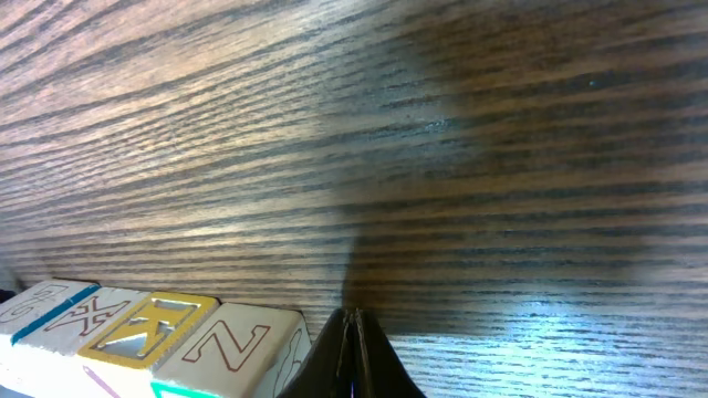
Q1. From where the camera sits, does the spot at pixel [695, 208] lie nearer than the white block located at [239, 345]?
A1. Yep.

Q2. What is the Euclidean distance between the white block located at [239, 345] and the spot at pixel [206, 16]?
A2. 0.081 meters.

Q3. Which of the spot at pixel [521, 23] and the spot at pixel [355, 223] is the camera farther from?
A3. The spot at pixel [355, 223].

Q4. Which is further into the scene, the spot at pixel [206, 16] or the spot at pixel [42, 82]?
A4. The spot at pixel [42, 82].

Q5. The spot at pixel [128, 239] — depth?
A5. 0.120 meters.

Q6. Find the distance between the spot at pixel [457, 239] and the camera.
A6. 0.078 meters.

Q7. Compute the norm of the vector from the spot at pixel [521, 23] to the spot at pixel [457, 239].
A7. 0.043 meters.

